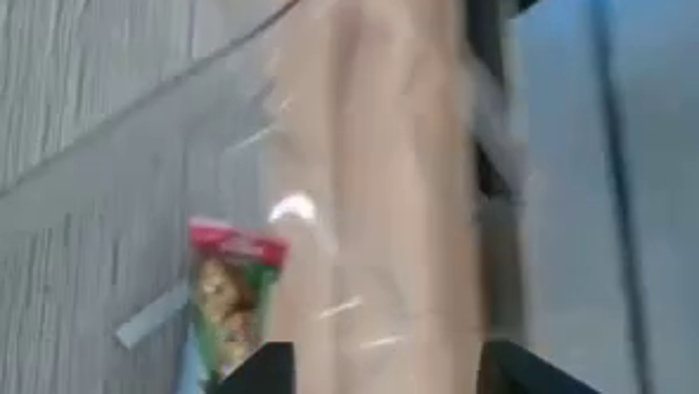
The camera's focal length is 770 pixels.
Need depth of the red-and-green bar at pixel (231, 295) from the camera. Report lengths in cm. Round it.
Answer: Close to 32cm.
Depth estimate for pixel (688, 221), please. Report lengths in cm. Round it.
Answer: I'd estimate 210cm.
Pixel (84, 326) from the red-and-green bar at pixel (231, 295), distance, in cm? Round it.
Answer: Roughly 6cm in a straight line.
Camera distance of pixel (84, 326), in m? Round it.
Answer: Approximately 0.30m.
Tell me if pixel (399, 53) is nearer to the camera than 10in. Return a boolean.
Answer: false
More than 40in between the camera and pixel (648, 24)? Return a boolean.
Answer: true
